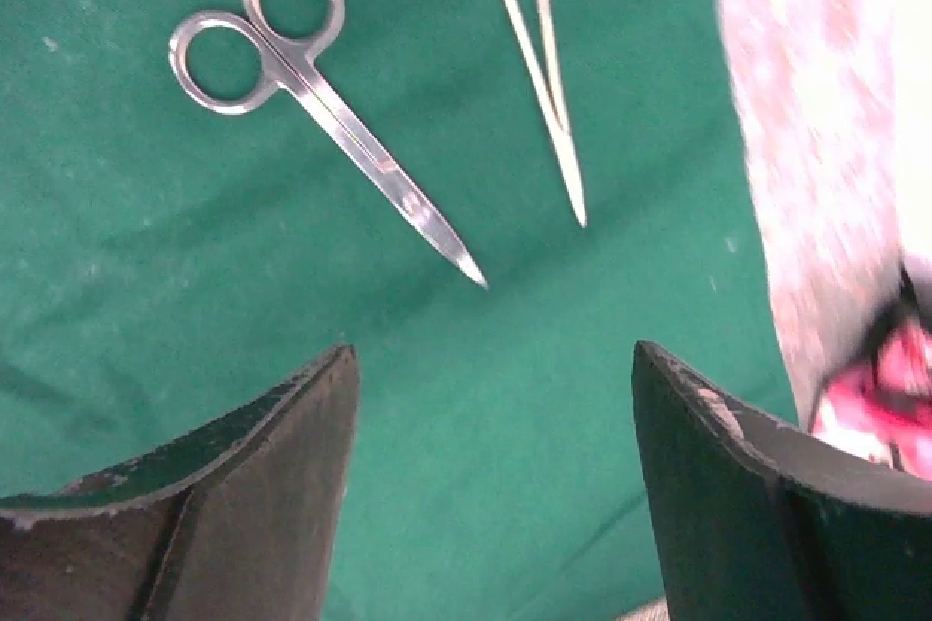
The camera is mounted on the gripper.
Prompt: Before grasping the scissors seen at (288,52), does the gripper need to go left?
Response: Yes

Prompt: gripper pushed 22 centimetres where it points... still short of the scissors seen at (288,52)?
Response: No

